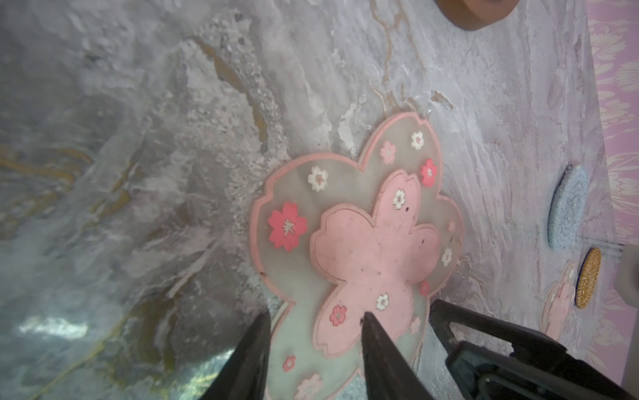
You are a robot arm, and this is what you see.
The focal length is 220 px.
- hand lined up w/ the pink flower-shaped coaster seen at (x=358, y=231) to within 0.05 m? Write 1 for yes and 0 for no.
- 1
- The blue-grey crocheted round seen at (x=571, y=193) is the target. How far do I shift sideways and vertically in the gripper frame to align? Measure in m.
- 0.313 m right and 0.032 m down
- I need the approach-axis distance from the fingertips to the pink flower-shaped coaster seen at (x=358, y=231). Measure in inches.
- approx. 1.3 in
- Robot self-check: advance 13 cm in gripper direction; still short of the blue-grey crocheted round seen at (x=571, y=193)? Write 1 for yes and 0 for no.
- 1
